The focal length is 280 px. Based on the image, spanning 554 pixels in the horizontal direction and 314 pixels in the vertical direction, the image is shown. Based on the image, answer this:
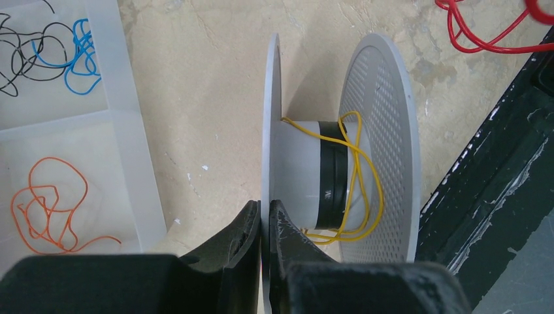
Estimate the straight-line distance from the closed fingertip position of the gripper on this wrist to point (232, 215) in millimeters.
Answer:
185

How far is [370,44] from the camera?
0.171 meters

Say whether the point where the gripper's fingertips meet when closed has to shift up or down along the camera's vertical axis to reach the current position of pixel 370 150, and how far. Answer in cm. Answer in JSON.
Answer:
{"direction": "up", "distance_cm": 3.0}

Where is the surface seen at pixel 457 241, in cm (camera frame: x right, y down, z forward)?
(19.7, 9.1, 31.1)

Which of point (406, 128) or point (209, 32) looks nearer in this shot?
point (406, 128)

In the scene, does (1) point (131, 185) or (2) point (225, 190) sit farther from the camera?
(2) point (225, 190)

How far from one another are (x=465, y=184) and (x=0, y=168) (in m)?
0.524

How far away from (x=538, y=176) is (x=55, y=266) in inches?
15.96

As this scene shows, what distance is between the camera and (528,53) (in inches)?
11.72

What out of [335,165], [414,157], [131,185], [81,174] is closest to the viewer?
[414,157]

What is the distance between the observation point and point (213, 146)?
1.039 feet

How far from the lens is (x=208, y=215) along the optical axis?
1.061ft

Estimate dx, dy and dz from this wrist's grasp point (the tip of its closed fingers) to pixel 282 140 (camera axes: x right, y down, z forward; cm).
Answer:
(0.9, -3.7, 3.5)

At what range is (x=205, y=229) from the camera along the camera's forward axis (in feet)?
1.066

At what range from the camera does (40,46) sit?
30.3 centimetres

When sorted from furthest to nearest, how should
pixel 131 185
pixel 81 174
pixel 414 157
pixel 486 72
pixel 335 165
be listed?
pixel 81 174 > pixel 486 72 > pixel 131 185 > pixel 335 165 > pixel 414 157

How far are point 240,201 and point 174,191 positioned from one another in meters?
0.077

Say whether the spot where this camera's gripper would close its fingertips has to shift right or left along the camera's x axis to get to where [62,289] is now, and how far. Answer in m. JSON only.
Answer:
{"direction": "left", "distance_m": 0.017}

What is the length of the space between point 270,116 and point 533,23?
1.135 ft

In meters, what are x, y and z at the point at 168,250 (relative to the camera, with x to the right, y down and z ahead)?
(-0.133, 0.106, 0.328)

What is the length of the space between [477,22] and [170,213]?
39.9 centimetres

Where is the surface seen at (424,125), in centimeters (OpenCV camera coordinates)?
(15.8, -3.7, 30.8)

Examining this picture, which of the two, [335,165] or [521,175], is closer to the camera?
[335,165]

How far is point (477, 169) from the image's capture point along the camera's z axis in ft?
1.004

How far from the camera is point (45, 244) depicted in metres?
0.324

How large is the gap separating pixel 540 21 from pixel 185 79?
1.265 ft

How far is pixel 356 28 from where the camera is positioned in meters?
0.301
